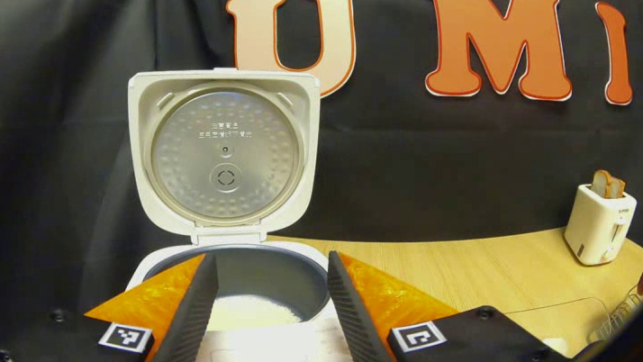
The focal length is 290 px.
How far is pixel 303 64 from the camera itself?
56.3 centimetres

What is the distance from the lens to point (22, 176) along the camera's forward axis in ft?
1.16

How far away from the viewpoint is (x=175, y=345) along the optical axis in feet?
0.24

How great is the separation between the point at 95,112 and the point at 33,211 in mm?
322

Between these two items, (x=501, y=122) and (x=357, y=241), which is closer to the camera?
(x=501, y=122)

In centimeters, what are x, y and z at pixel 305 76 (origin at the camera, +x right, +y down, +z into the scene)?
(-1.6, -13.9, 32.0)

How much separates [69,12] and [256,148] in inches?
26.27

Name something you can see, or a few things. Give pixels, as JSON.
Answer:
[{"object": "white rice cooker", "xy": [234, 357]}, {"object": "wire rack", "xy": [612, 325]}]

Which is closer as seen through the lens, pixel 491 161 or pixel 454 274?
pixel 454 274

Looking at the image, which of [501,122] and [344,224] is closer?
[501,122]

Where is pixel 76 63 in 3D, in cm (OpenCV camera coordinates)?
(-58.3, -30.3, 44.9)

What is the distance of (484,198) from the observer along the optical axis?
1.949 feet

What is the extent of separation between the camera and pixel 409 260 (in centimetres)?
55.7

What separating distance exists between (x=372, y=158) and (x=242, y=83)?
0.37 metres

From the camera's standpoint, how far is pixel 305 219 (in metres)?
0.69

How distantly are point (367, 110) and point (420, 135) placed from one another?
12.7 cm

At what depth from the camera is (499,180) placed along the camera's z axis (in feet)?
1.86

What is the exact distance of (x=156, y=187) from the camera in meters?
0.32
